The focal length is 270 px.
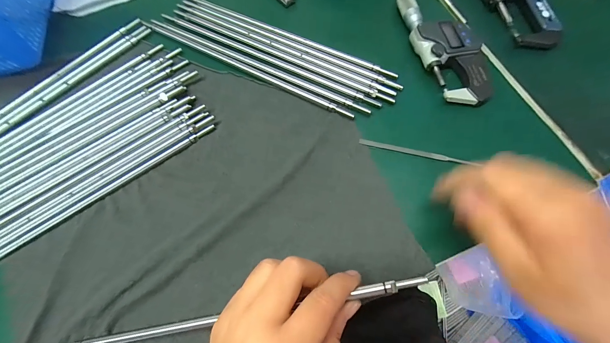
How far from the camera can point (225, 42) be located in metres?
0.300

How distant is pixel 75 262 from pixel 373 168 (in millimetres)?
272

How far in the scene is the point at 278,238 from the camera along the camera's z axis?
0.747 ft

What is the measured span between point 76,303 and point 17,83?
274mm

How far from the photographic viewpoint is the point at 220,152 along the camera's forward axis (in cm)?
25.8

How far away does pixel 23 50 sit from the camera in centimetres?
29.4

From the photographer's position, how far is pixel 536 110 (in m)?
0.255

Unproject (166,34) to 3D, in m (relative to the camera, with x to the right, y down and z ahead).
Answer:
(-0.159, -0.157, 0.306)

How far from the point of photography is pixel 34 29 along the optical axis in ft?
0.988

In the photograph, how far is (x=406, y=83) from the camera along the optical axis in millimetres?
274

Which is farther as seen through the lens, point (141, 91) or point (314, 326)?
point (141, 91)

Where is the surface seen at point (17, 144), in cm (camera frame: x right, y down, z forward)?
(-27.7, -2.6, 25.7)

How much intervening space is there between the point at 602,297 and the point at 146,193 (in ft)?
1.067

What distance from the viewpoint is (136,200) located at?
24.9 centimetres

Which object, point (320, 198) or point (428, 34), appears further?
point (428, 34)

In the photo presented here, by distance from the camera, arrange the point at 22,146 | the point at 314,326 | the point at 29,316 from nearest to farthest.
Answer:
the point at 314,326
the point at 29,316
the point at 22,146

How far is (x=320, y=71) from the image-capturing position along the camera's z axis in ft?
0.913

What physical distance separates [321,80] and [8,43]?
1.085ft

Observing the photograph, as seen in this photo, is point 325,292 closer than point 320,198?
Yes

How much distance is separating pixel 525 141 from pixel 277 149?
0.229 metres

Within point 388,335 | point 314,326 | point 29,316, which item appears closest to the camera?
point 314,326

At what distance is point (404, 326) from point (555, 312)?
23.8 cm

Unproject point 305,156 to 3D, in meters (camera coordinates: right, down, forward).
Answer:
(0.000, -0.014, 0.251)
